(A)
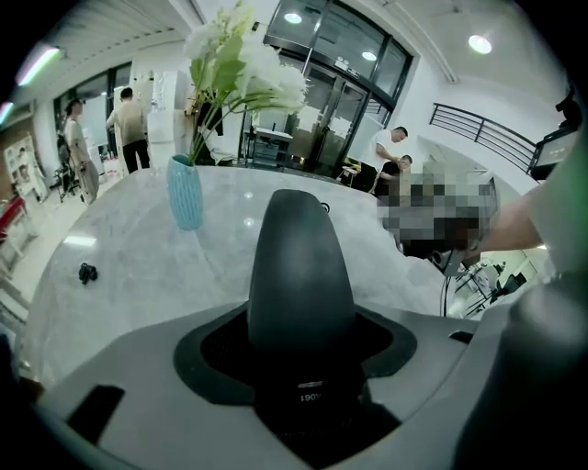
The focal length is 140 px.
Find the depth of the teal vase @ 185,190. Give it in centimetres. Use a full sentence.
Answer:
Relative to the camera, the teal vase @ 185,190 sits at a depth of 17 centimeters.
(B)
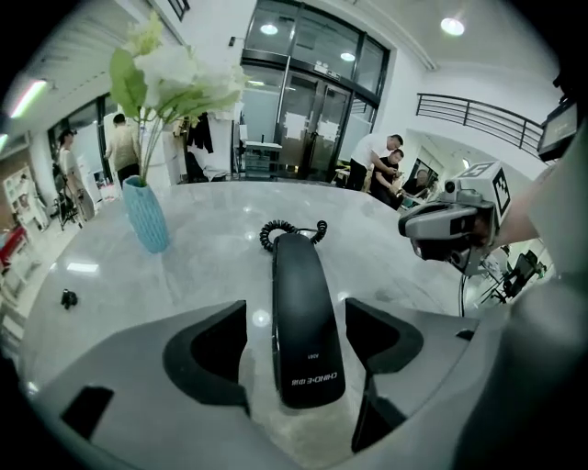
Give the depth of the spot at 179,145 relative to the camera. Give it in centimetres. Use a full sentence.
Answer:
In this image, the depth of the spot at 179,145 is roughly 182 centimeters.
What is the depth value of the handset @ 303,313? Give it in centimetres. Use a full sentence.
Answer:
The camera sees the handset @ 303,313 at a depth of 10 centimeters.
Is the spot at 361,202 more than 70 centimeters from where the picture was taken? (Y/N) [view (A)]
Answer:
N
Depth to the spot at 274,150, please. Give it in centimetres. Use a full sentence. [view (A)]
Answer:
The spot at 274,150 has a depth from the camera of 280 centimeters.
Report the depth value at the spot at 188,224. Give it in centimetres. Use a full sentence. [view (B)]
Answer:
Relative to the camera, the spot at 188,224 sits at a depth of 25 centimeters.
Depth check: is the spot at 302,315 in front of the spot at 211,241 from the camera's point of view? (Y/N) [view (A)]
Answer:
Y
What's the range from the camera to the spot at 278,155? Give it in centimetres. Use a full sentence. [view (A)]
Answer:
From the lens, the spot at 278,155 is about 291 centimeters away.
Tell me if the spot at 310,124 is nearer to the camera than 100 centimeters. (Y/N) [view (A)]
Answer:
N
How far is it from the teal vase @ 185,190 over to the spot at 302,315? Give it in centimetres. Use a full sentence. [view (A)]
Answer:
Between the teal vase @ 185,190 and the spot at 302,315, the distance is 22 centimeters.
